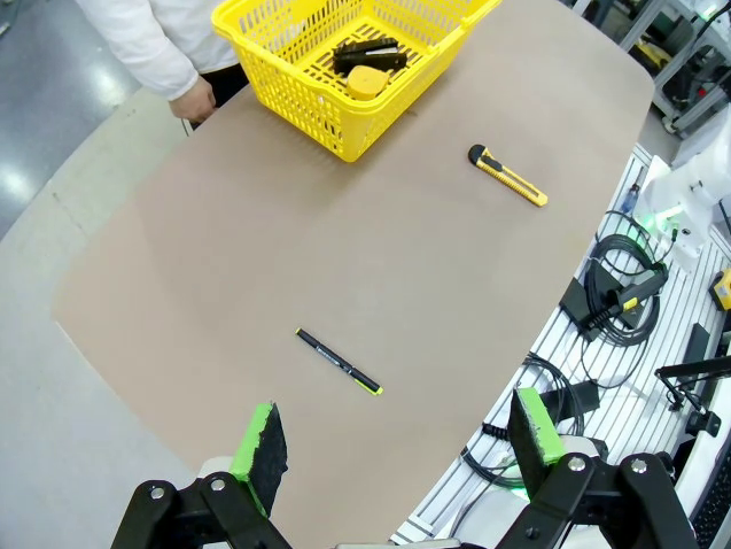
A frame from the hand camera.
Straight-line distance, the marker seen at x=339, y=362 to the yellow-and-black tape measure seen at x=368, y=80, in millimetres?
About 415 mm apart.

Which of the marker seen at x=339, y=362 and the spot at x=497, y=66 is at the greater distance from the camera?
The spot at x=497, y=66 is further away.

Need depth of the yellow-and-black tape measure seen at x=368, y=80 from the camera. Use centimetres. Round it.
The yellow-and-black tape measure seen at x=368, y=80 sits about 59 cm away.

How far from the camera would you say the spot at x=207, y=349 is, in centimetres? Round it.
Around 51 cm.

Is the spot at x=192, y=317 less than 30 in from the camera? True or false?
True

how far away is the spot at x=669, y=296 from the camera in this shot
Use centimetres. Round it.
Close to 76 cm.

